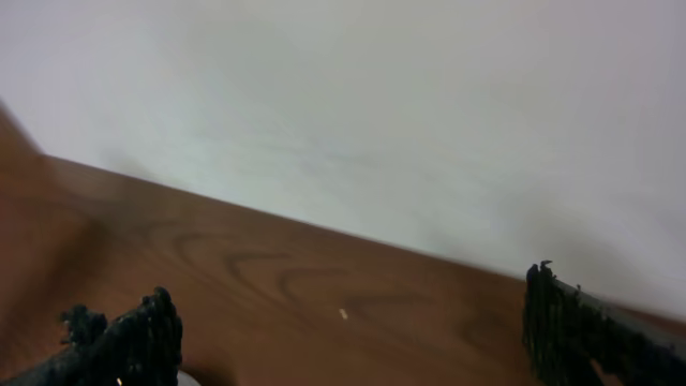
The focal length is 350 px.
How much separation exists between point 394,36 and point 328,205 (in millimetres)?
258

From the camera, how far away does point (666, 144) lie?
27.5 cm

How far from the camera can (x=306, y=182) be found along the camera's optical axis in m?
0.50

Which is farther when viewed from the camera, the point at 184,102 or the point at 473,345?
the point at 184,102

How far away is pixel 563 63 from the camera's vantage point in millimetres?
271

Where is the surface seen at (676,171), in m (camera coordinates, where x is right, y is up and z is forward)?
(0.276, 0.016, 0.282)

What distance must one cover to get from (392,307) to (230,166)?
0.32 m

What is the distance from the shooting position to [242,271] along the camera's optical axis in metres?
0.50

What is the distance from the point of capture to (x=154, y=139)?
59.9cm

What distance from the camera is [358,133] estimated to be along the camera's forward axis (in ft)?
1.32

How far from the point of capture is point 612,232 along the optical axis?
34.0 centimetres

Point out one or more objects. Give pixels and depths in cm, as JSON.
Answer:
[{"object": "white wall", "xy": [354, 97], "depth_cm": 37.4}]

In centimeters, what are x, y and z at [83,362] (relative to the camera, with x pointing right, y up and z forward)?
(-4.9, -3.3, 6.5)

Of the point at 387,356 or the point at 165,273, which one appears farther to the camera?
the point at 165,273

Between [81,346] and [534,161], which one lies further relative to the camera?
[534,161]

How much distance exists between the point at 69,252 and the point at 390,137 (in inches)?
22.59

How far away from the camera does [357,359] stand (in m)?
0.38

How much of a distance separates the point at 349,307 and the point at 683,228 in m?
0.34
